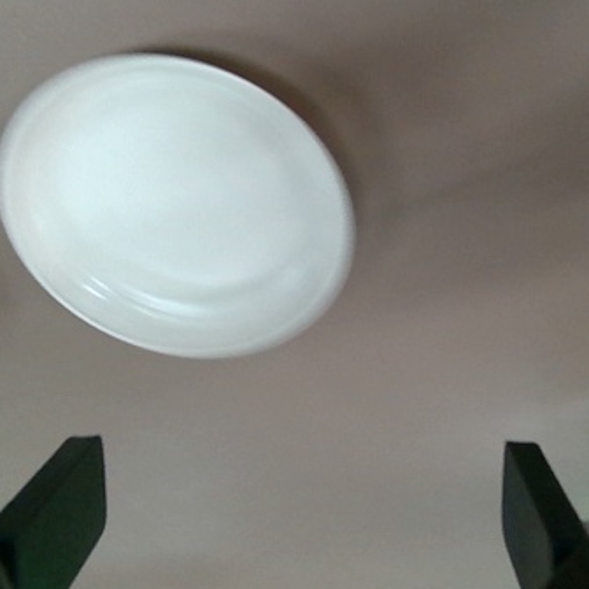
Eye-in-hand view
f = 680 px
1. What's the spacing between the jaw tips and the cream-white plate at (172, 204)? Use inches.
11in
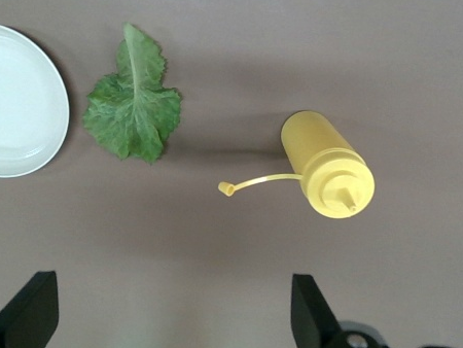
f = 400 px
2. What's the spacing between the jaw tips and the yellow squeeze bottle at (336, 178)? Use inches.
9in
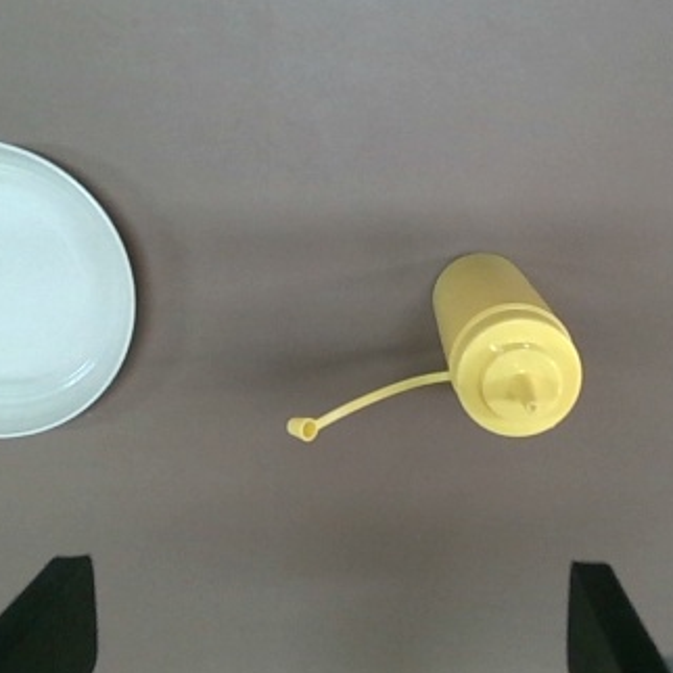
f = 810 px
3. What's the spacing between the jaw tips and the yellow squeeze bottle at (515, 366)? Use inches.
9in
